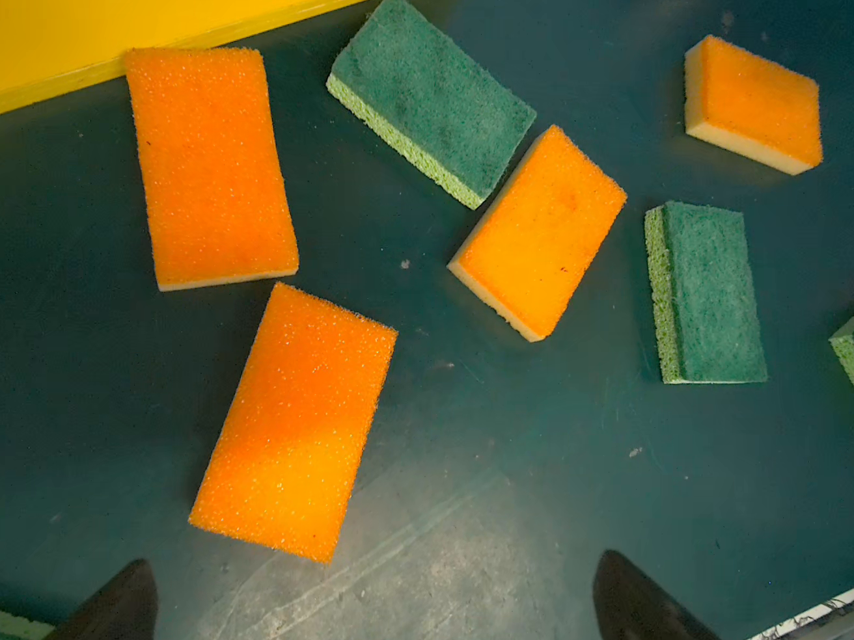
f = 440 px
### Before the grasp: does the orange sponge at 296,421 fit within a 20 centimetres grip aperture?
Yes

